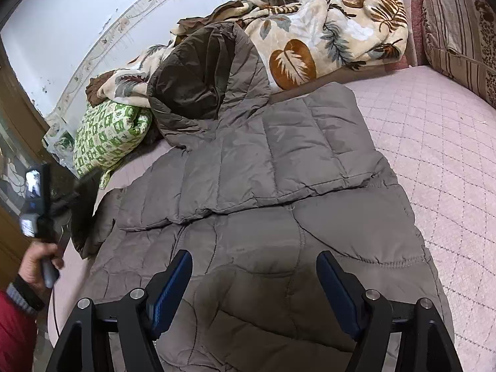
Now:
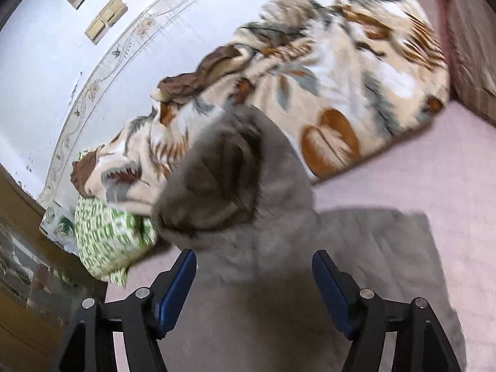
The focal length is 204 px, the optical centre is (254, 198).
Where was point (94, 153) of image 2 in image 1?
[112, 72]
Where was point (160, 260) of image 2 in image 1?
[142, 160]
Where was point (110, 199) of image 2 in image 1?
[118, 95]
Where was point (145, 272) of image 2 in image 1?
[126, 173]
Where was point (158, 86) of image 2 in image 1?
[178, 22]
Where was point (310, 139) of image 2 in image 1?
[277, 58]
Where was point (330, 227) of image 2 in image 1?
[276, 105]
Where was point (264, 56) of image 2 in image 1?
[260, 9]
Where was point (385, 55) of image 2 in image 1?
[355, 16]
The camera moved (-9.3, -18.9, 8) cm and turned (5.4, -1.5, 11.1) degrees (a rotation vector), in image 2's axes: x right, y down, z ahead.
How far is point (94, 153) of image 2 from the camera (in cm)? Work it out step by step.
In image 1: (112, 72)
Lens distortion: too large to triangulate
Estimated depth ≈ 54.1 cm
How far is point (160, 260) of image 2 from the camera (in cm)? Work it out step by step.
In image 1: (142, 160)
Lens distortion: too large to triangulate
Estimated depth ≈ 54.1 cm
